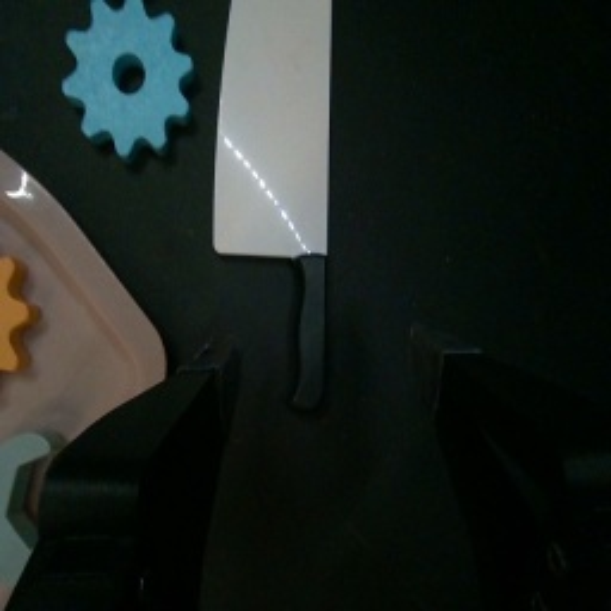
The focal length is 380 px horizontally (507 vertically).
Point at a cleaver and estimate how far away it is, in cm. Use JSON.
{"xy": [270, 132], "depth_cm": 19.5}
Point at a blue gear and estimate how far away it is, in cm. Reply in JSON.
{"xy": [134, 72], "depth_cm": 18.8}
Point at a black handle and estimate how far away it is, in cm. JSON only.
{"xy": [306, 335], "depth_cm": 18.5}
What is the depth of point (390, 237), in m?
0.200
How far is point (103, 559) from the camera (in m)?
0.068
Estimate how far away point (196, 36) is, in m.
0.194
